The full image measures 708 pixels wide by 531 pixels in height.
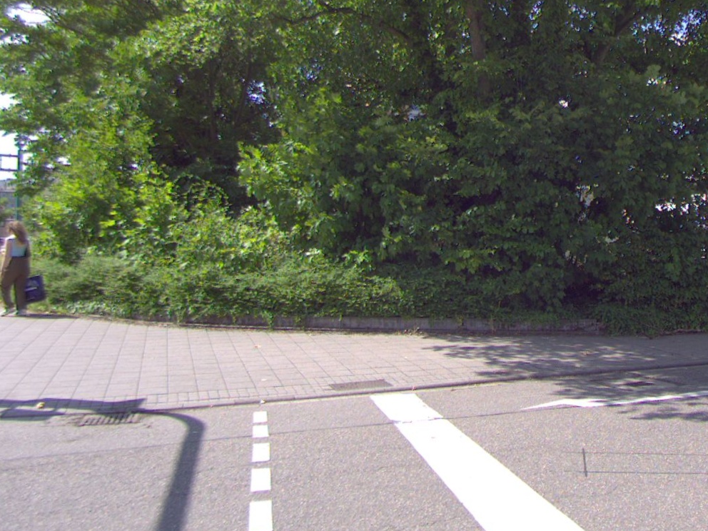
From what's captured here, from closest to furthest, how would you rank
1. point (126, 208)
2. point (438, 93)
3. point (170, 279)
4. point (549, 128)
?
point (549, 128) < point (170, 279) < point (438, 93) < point (126, 208)

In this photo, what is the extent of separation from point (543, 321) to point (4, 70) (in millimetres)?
19200

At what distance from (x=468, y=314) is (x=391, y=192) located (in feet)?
8.10

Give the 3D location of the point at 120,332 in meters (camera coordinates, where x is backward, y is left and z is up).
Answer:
(-12.75, 3.87, -1.07)

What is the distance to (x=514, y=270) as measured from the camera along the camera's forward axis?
1216 centimetres

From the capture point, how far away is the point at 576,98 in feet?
42.9

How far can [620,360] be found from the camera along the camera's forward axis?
965 centimetres

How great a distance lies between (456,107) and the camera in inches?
544

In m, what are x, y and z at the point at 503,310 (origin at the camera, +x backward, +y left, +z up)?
(-12.10, -2.62, -0.77)

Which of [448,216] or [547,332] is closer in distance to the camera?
[547,332]

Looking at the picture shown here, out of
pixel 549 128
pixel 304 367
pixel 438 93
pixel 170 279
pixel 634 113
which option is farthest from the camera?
pixel 438 93

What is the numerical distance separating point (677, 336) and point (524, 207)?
3.61 metres

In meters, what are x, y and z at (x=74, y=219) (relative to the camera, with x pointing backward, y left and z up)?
(-15.05, 5.47, 0.91)

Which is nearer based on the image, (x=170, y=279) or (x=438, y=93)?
(x=170, y=279)

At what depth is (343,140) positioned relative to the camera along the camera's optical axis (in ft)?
41.7

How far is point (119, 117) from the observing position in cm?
1875

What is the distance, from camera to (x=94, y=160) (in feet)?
58.0

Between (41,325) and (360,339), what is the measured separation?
586cm

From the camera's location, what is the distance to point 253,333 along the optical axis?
40.0 ft

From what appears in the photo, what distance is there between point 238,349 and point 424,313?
10.2ft

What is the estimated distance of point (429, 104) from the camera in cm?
1384

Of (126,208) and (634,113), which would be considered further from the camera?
(126,208)

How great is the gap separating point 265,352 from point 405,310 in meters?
2.62
